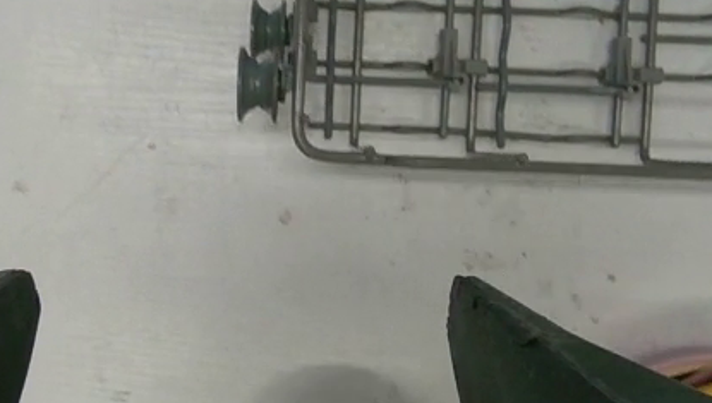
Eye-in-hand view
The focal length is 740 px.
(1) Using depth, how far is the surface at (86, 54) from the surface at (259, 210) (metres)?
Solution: About 0.118 m.
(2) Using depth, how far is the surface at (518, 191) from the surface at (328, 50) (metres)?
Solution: About 0.118 m.
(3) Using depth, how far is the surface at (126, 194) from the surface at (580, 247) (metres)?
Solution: About 0.231 m.
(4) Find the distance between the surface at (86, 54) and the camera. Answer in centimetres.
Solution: Looks like 36.2 cm.
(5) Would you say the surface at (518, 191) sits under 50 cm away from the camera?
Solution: yes
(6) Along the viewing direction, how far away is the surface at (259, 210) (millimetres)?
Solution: That's 374 mm.
